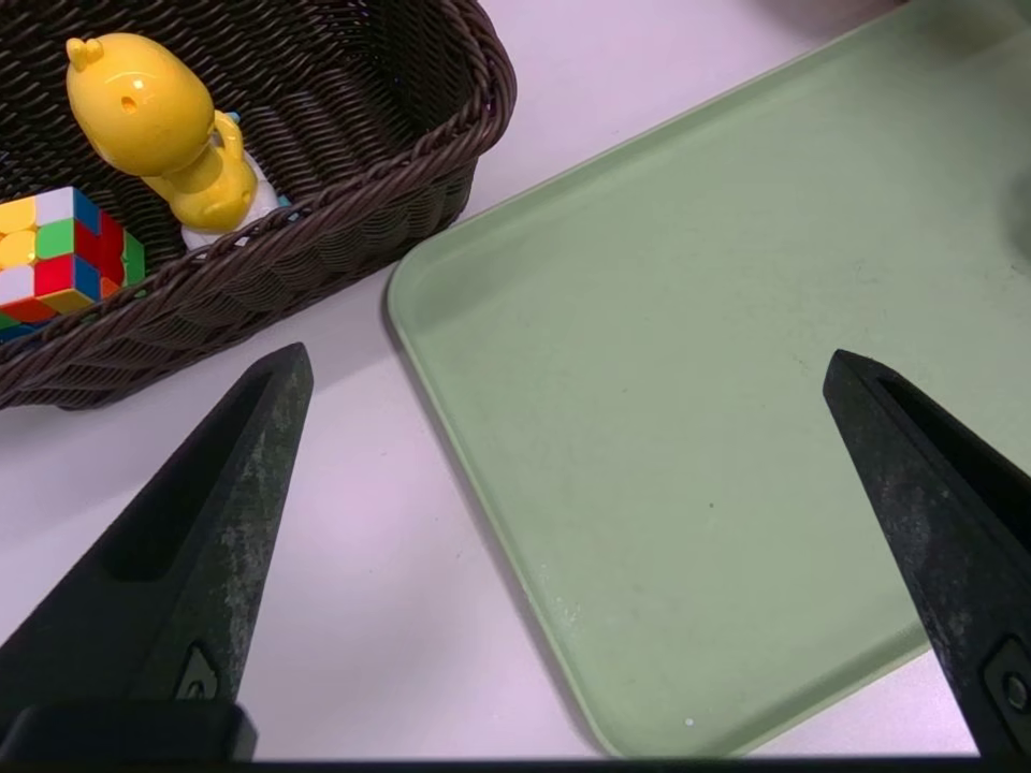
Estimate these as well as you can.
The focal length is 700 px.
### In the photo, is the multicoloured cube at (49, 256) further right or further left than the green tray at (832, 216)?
left

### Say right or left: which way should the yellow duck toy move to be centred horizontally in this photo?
right

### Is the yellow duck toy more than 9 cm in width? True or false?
false

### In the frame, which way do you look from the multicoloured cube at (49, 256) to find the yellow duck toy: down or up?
up

